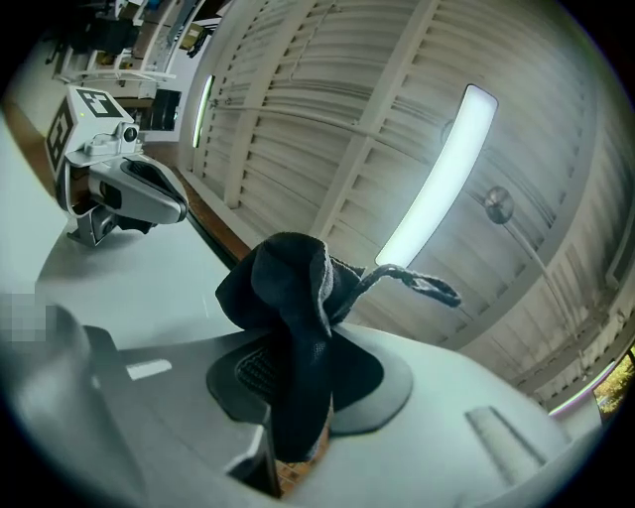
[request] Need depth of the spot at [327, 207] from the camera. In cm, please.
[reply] It's 106.6 cm away.
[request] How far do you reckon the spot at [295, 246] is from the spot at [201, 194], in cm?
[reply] About 244.9 cm apart.
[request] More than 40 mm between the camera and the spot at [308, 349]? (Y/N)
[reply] Y
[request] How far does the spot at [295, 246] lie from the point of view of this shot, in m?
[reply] Close to 0.098 m.
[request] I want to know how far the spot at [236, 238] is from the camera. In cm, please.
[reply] Estimated at 140.5 cm.
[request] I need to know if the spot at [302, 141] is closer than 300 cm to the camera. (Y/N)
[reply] Y
